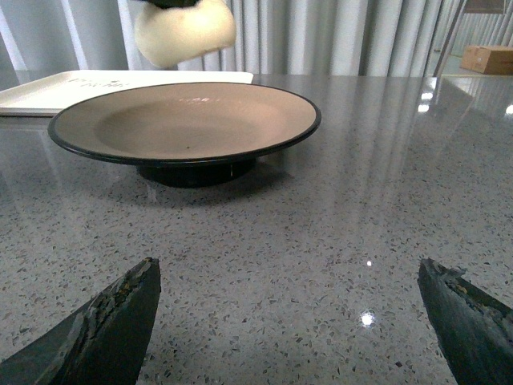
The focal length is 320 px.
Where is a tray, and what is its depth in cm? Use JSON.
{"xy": [45, 96], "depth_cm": 51.4}
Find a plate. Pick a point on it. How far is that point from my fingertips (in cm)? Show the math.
Where the fingertips would meet: at (281, 268), depth ≈ 10.0 cm
Plate: at (191, 123), depth ≈ 33.8 cm
Ahead = object depth − fingertip depth = 33.8 − 10.0 = 23.8 cm
Right of the fingertips ≈ -7.7 cm
Down from the fingertips ≈ -9.9 cm
Distance = √(ahead² + right² + down²) = √(23.8² + (-7.7)² + (-9.9)²) = 26.9 cm
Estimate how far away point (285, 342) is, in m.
0.14
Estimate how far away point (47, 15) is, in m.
0.69
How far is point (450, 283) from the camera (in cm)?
8.5
